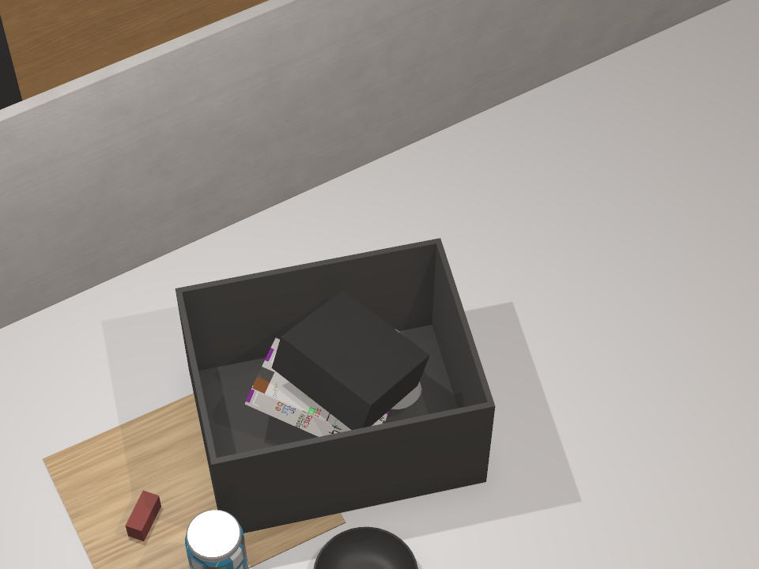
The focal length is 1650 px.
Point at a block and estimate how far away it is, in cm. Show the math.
Location: (143, 515)
Opposite edges: (132, 537), (153, 494)
Size in the image = √((153 − 132)² + (537 − 494)²) = 48 px
Real size ≈ 6.9 cm
Distance from the camera = focal length × real size / size in the image = 1650 × 6.9 / 48 = 237.2 cm
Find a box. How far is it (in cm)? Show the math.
Location: (349, 361)
Opposite edges: (299, 322), (400, 400)
Size in the image = √((400 − 299)² + (400 − 322)²) = 128 px
Real size ≈ 18.4 cm
Distance from the camera = focal length × real size / size in the image = 1650 × 18.4 / 128 = 237.2 cm
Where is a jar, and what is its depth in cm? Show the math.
Location: (216, 541)
Opposite edges: (185, 539), (243, 539)
Size in the image = 243 − 185 = 58 px
Real size ≈ 8.0 cm
Distance from the camera = focal length × real size / size in the image = 1650 × 8.0 / 58 = 227.6 cm
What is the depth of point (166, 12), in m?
4.35
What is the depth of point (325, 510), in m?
2.43
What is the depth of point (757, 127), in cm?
288.6
